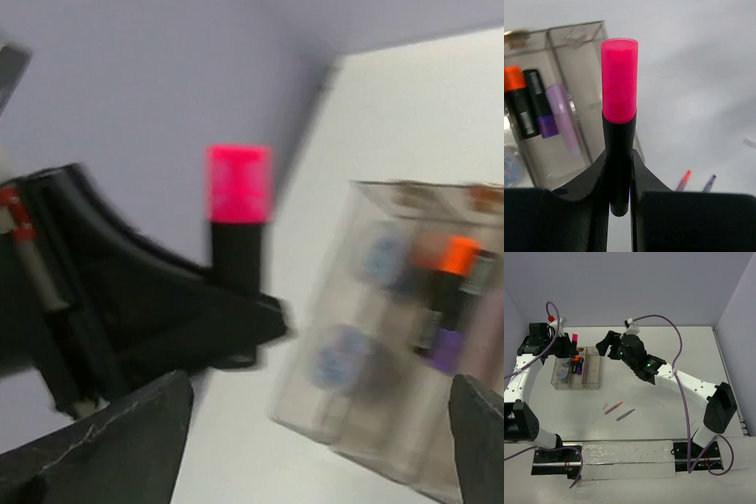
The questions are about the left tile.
Which way to the held highlighter @ (237, 211) from the tool tip, left or right? Answer in JSON.
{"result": "left"}

How far is it, along the gripper's heading, from the fingertips to the held highlighter @ (237, 211)? Measure in millimetres. Answer in JSON.
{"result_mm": 103}

